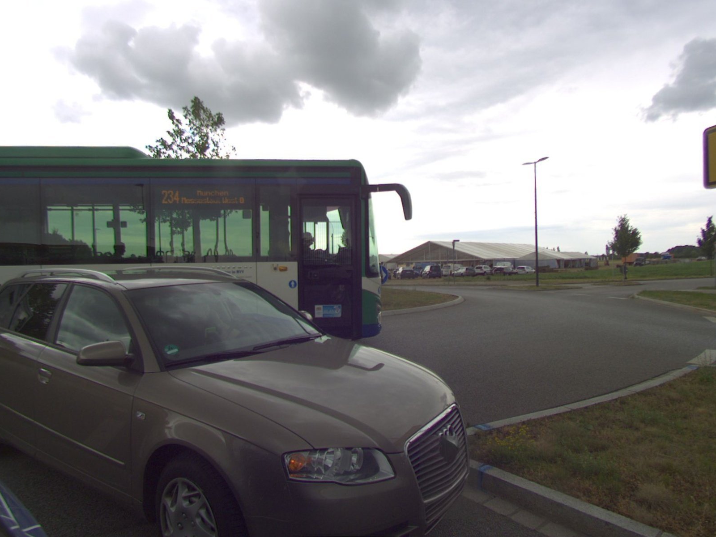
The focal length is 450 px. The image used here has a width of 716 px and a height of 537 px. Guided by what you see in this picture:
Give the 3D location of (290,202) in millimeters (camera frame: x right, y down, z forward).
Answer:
(-1010, -955, 6583)

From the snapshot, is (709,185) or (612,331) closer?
(709,185)

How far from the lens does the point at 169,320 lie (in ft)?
13.8

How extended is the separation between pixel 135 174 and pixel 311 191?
2.51 m

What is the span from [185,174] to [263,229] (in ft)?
4.53

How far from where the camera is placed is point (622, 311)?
13.5 metres

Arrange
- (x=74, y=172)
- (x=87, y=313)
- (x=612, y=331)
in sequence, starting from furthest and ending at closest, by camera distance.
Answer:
1. (x=612, y=331)
2. (x=74, y=172)
3. (x=87, y=313)

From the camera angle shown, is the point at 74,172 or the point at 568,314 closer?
the point at 74,172

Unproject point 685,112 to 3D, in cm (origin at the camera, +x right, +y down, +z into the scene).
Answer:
(243, -112, 336)

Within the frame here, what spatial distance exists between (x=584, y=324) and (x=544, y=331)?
1.83 metres

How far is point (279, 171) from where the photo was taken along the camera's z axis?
6.57 metres

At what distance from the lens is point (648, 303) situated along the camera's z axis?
55.5ft

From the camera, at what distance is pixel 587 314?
12741 mm

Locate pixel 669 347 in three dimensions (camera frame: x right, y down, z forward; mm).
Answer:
(5158, 1274, 7514)

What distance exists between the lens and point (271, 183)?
21.5ft

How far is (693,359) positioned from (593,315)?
237 inches

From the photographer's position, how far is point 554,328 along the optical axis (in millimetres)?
9985

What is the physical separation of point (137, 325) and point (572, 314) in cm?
1161

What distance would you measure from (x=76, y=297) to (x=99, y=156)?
14.6 feet

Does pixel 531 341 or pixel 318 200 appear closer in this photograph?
pixel 318 200

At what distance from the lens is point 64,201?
328 inches

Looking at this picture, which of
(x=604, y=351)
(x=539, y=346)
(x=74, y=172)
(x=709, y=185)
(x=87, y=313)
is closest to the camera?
(x=87, y=313)

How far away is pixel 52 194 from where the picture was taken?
8.23 meters
